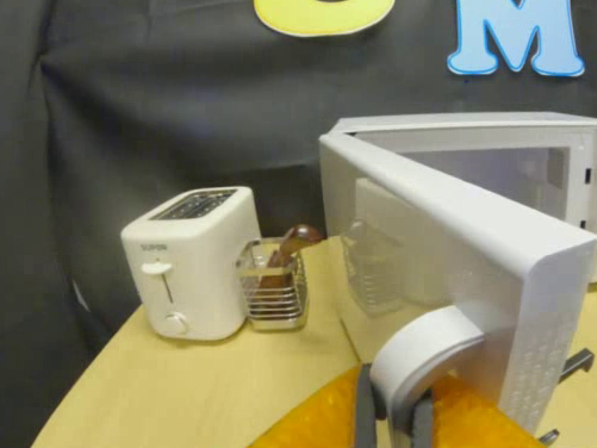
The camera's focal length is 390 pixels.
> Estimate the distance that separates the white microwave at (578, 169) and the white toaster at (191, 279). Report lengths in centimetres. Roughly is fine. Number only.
51
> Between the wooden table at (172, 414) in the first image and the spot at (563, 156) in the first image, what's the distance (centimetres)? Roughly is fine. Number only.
58
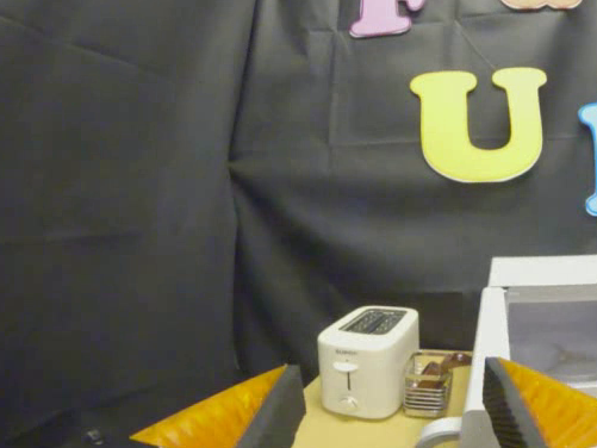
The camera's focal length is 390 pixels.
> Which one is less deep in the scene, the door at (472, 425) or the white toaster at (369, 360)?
door
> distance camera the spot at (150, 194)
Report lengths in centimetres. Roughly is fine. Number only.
82
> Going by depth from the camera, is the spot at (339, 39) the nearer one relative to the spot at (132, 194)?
no
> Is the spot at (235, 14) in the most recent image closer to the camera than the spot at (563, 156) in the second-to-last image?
no
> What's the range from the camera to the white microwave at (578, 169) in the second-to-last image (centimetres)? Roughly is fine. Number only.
38
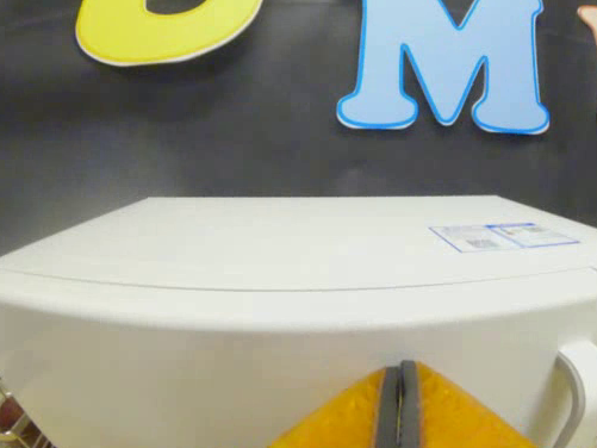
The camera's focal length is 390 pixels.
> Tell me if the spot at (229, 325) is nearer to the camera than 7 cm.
no
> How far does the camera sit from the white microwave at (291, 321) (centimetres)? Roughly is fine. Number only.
14
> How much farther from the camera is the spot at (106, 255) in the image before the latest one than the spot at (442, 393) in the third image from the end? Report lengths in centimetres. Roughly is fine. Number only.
60
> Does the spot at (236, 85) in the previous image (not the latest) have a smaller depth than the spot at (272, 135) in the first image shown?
no
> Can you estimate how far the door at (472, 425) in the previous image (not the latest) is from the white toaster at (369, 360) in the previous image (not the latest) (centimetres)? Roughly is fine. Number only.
36
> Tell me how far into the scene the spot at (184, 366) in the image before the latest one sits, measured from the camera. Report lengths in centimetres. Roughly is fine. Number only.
85
